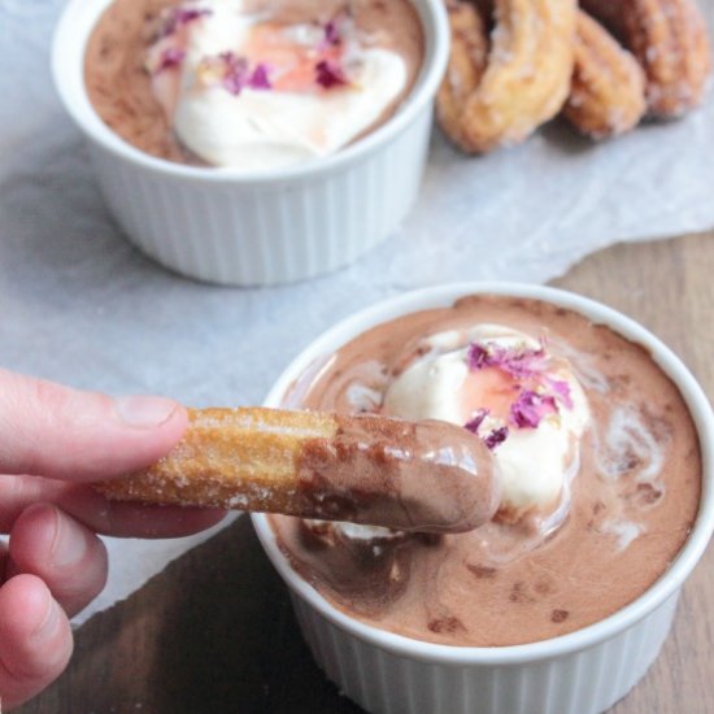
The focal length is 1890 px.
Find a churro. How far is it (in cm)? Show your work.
Position in the image: (326, 470)
Edges: (96, 486), (497, 482)
Size in pixels = √((497 - 96)² + (486 - 482)²) = 401 px
True size ≈ 7.3 cm
Distance from the camera = focal length · true size / size in pixels = 1890 · 7.3 / 401 = 34.4 cm
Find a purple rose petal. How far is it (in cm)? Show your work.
Position in the image: (505, 358)
Edges: (466, 355), (544, 364)
Size in pixels = √((544 - 466)² + (364 - 355)²) = 79 px
True size ≈ 1.6 cm
Distance from the camera = focal length · true size / size in pixels = 1890 · 1.6 / 79 = 38.3 cm
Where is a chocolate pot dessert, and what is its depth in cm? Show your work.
Position in the image: (547, 456)
Edges: (282, 549), (687, 417)
Size in pixels = √((687 - 282)² + (549 - 417)²) = 426 px
True size ≈ 8.3 cm
Distance from the camera = focal length · true size / size in pixels = 1890 · 8.3 / 426 = 36.8 cm
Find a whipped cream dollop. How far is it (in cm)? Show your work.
Position in the image: (503, 408)
Edges: (422, 340), (575, 473)
Size in pixels = √((575 - 422)² + (473 - 340)²) = 203 px
True size ≈ 4.0 cm
Distance from the camera = focal length · true size / size in pixels = 1890 · 4.0 / 203 = 37.2 cm
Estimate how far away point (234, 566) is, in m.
0.415
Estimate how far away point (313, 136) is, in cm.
45.6
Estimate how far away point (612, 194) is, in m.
0.493
